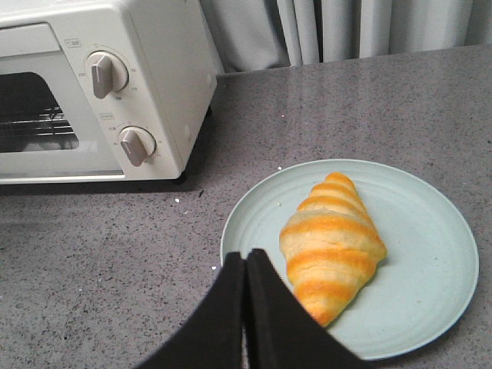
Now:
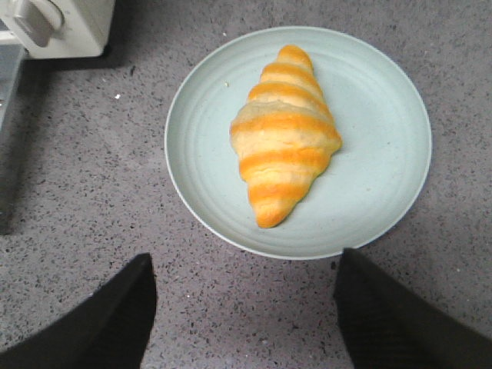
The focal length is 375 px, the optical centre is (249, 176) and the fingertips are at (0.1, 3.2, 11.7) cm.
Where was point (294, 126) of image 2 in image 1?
[337, 227]
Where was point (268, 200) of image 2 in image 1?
[314, 297]
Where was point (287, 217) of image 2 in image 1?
[334, 323]
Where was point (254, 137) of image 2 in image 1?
[301, 238]
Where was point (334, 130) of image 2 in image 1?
[378, 237]
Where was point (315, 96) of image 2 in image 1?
[358, 208]
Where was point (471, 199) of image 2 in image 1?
out of view
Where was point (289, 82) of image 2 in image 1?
[333, 195]
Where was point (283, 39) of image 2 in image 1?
[329, 169]
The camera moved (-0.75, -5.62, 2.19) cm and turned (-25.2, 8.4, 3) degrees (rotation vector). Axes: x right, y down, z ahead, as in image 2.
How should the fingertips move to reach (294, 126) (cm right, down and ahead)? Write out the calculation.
Same point in image 1: (337, 227)
Lens distortion: small
With the camera's turn undone = (337, 227) rotated by (25.2, -8.4, -3) degrees = (280, 55)
Parallax in y = 55 - 126 = -71 px
Pixels from centre = 55 - 176 = -121 px
Depth = (focal length * move down - pixels from centre * move ahead) / parallax = (375 * (-5.62) - (-121) * 2.19) / (-71) = (-2107.5 - (-264.99)) / (-71) = -1842.51 / (-71) = 26.0 cm
Right of the camera = (x - centre x) * depth / focal length = (294 - 249) * 26.0 / 375 = 3.1 cm
Down from the camera = (y - centre y) * depth / focal length = (126 - 176) * 26.0 / 375 = -3.5 cm
Offset = (right, down, depth) - fingertips = (3.1, -3.5, 26.0) - (0.1, 3.2, 11.7) = (3.0, -6.7, 14.3) cm
Would the fingertips close on that exact spot? no
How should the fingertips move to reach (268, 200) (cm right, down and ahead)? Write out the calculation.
Same point in image 1: (314, 297)
Lens distortion: small
With the camera's turn undone = (314, 297) rotated by (25.2, -8.4, -3) degrees = (258, 125)
Parallax in y = 125 - 200 = -75 px
Pixels from centre = 125 - 176 = -51 px
Depth = (focal length * move down - pixels from centre * move ahead) / parallax = (375 * (-5.62) - (-51) * 2.19) / (-75) = (-2107.5 - (-111.69)) / (-75) = -1995.81 / (-75) = 26.6 cm
Right of the camera = (x - centre x) * depth / focal length = (268 - 249) * 26.6 / 375 = 1.3 cm
Down from the camera = (y - centre y) * depth / focal length = (200 - 176) * 26.6 / 375 = 1.7 cm
Offset = (right, down, depth) - fingertips = (1.3, 1.7, 26.6) - (0.1, 3.2, 11.7) = (1.2, -1.5, 14.9) cm
Would the fingertips close on that exact spot? no
